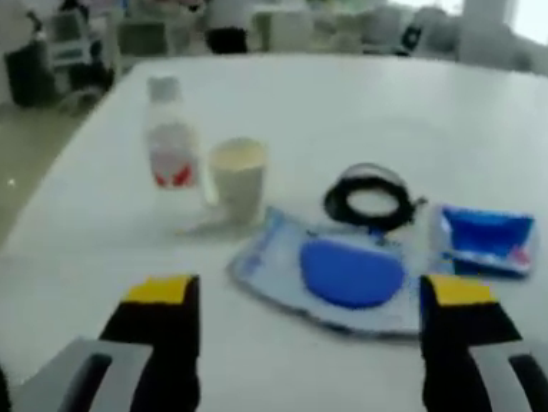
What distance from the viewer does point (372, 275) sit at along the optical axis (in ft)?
0.93

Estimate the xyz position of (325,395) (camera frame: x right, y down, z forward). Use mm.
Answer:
(35, 151, 203)

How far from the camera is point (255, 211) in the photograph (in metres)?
0.35

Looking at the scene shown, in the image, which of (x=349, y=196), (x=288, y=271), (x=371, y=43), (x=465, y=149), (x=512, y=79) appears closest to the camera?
(x=288, y=271)

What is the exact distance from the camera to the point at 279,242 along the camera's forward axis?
1.025ft

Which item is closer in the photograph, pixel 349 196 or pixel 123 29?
pixel 349 196

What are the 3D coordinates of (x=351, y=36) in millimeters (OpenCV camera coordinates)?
(815, -1812, 2841)

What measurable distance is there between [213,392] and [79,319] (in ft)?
0.48

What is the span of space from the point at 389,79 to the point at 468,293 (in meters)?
0.89

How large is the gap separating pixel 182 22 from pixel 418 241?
5.643ft

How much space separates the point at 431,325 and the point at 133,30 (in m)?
1.85

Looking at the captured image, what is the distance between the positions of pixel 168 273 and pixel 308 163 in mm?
263

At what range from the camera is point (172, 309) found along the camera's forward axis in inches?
3.51

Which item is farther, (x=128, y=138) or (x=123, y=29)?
(x=123, y=29)

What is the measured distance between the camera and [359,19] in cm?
264.3

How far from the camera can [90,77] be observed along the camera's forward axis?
7.873ft

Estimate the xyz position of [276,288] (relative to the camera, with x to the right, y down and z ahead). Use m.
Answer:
(0.001, 0.076, 0.274)

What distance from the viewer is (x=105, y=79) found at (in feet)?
8.29

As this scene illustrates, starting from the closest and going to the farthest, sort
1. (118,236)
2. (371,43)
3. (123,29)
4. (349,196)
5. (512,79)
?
(118,236) → (349,196) → (512,79) → (123,29) → (371,43)

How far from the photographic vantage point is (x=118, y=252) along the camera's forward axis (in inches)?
12.21

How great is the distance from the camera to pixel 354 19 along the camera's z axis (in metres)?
2.72

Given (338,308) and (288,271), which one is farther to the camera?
(288,271)
